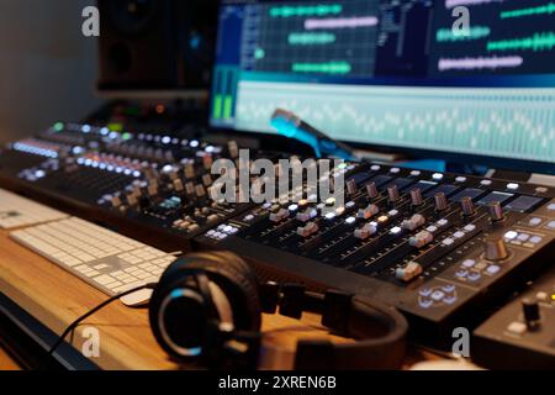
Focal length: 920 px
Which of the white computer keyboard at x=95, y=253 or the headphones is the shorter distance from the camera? the headphones
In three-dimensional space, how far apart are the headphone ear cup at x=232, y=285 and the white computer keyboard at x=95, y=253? approx. 12.0 in
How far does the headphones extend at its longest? approx. 8.4 in
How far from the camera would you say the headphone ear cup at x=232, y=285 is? approx. 30.4 in
